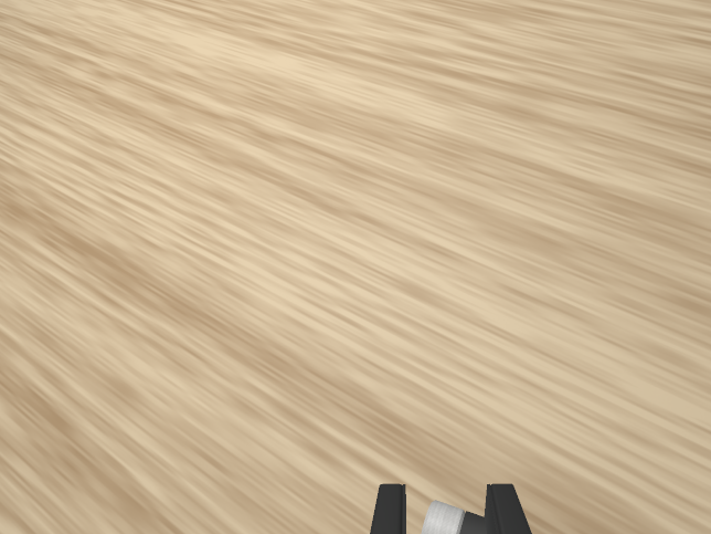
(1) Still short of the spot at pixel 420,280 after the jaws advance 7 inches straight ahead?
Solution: No.
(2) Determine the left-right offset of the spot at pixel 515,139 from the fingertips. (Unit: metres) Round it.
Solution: Right 0.04 metres.
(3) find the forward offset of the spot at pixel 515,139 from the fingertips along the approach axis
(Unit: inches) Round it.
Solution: 5 inches.
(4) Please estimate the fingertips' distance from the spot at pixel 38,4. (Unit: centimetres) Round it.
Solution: 44 centimetres.
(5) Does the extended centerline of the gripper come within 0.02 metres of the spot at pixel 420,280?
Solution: No.
